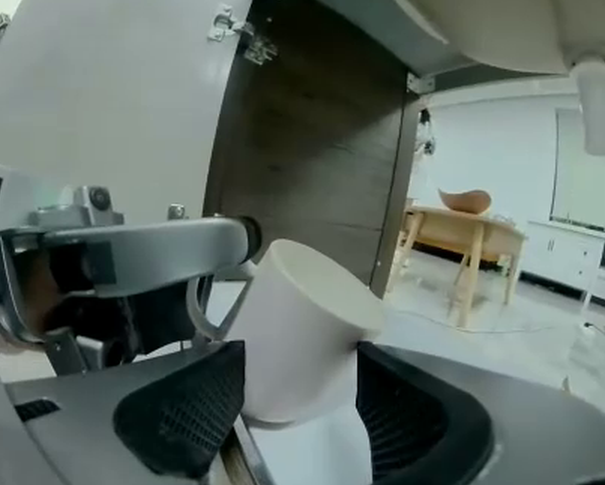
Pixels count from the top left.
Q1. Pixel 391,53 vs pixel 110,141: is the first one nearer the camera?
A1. No.

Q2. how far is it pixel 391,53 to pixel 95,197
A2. 601mm

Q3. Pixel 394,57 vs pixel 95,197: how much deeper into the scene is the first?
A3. Approximately 291mm.

